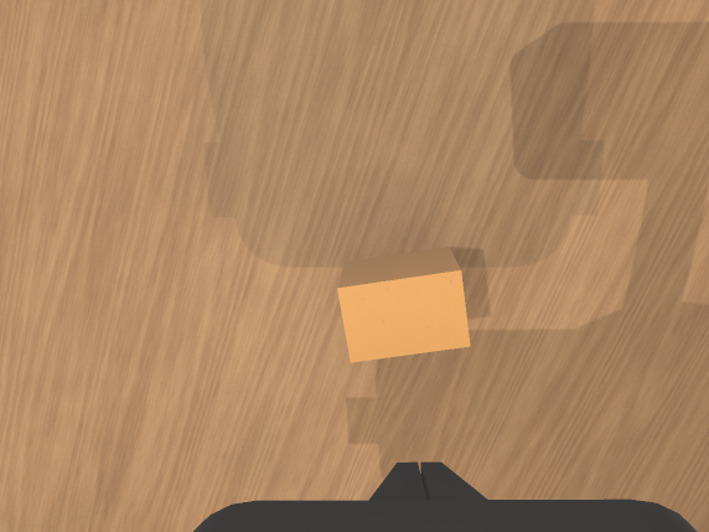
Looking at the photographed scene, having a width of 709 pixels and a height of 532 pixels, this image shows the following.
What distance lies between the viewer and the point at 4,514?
205 millimetres

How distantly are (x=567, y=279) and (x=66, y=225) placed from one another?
0.525 ft

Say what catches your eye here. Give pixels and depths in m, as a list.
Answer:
- block [403,305]: 0.146 m

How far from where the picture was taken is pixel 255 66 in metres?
0.16

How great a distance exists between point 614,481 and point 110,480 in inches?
7.07

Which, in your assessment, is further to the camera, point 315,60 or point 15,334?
point 15,334

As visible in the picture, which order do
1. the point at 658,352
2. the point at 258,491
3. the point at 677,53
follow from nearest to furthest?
the point at 677,53, the point at 658,352, the point at 258,491

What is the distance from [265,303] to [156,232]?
41 mm

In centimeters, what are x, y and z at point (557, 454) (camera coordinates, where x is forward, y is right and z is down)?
(18.7, 7.0, 6.5)

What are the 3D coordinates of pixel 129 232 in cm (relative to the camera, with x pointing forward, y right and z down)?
(17.5, -7.1, -1.1)

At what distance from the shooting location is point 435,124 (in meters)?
0.16

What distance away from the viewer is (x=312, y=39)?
157 millimetres

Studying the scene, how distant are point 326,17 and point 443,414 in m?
0.13

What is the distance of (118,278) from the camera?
0.18m

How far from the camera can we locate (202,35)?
0.520 feet

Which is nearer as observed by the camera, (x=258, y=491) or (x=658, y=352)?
(x=658, y=352)

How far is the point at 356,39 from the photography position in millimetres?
157

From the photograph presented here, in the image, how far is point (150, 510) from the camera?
0.660 feet
